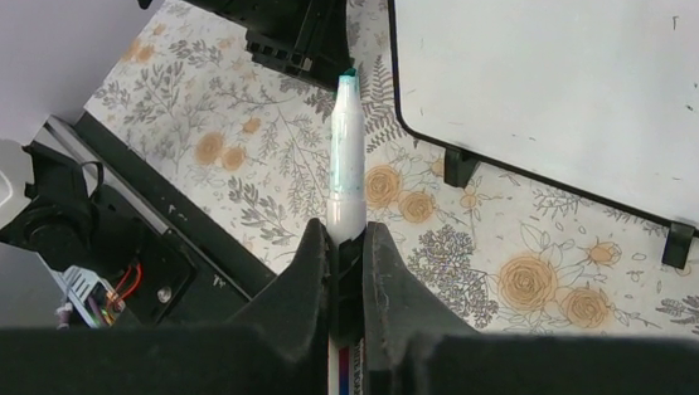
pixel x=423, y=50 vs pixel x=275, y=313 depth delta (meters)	0.304
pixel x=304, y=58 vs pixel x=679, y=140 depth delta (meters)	0.116
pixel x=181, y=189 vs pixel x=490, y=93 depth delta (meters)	0.211
